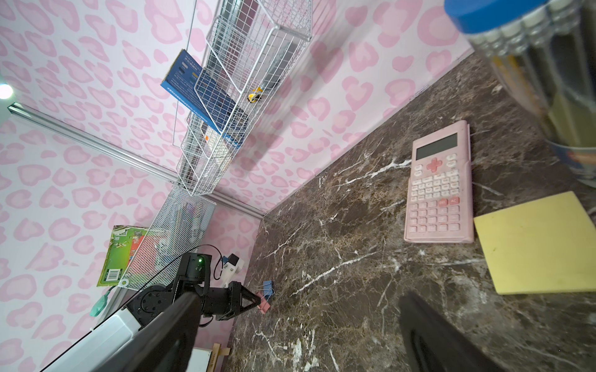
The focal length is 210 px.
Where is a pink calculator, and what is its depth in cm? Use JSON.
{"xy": [439, 214], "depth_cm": 26.9}
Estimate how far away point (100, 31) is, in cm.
48.2
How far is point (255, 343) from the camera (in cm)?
58.2
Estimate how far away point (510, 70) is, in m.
0.12
